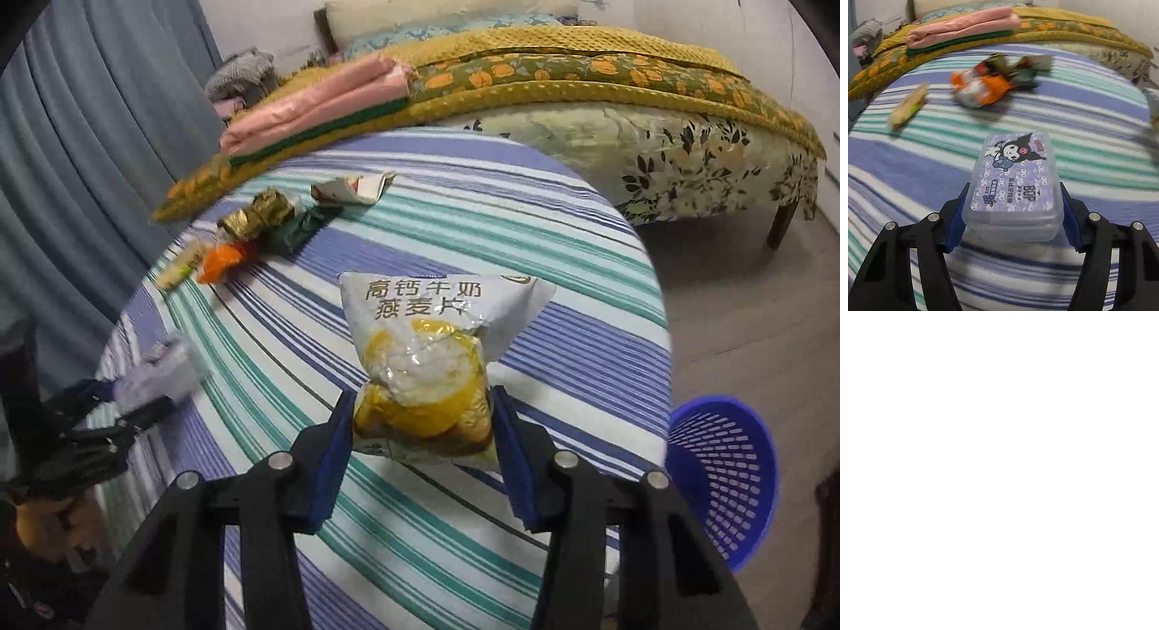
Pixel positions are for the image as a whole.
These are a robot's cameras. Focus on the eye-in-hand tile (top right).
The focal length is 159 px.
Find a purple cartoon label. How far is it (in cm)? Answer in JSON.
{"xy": [1015, 179], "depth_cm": 9.9}
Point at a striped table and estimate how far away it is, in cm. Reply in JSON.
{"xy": [911, 171], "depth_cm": 15.3}
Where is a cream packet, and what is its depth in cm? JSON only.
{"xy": [909, 106], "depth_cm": 19.3}
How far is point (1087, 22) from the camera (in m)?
0.82
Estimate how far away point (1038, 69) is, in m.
0.28
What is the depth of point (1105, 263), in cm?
4.3
